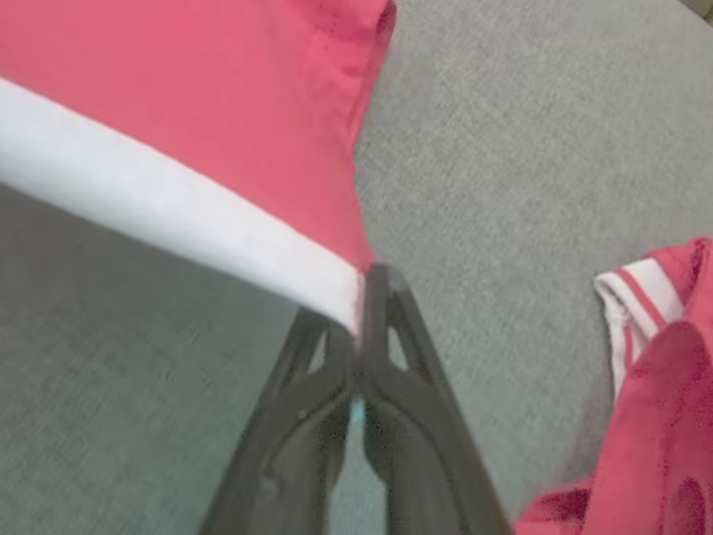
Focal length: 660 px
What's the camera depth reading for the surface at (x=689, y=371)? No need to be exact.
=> 0.16 metres.
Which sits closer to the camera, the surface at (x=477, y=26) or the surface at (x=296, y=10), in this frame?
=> The surface at (x=296, y=10).
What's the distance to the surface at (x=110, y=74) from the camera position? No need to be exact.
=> 0.16 metres.
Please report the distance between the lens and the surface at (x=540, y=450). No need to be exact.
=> 0.18 metres.
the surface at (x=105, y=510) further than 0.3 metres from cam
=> No.
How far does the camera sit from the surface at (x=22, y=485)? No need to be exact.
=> 0.14 metres.
